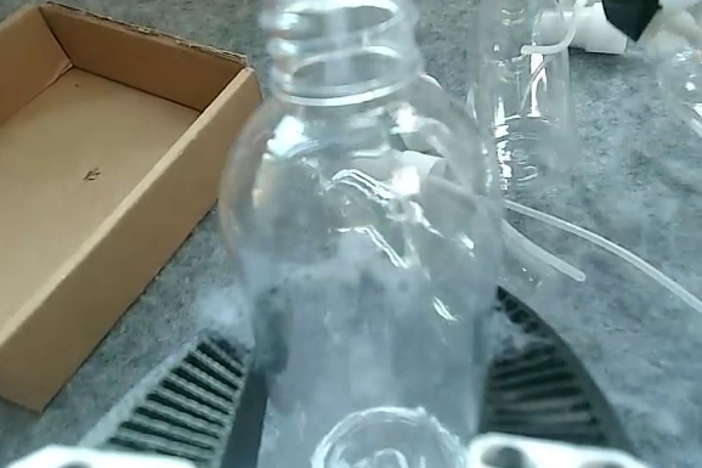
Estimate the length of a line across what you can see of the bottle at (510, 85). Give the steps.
Physical size: about 4.5 cm
Opposite edges: (470, 87), (569, 83)
Size in the image = sqrt((569 - 470)^2 + (87 - 83)^2) = 99 px
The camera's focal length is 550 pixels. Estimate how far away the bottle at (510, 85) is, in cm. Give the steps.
Depth = focal length * physical size / size in the image = 550 * 4.5 / 99 = 25.0 cm
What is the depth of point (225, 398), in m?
0.100
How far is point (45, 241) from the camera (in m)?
0.251
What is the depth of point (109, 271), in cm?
20.6
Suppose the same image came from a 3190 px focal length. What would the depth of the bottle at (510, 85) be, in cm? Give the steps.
Depth = focal length * physical size / size in the image = 3190 * 4.5 / 99 = 145.0 cm
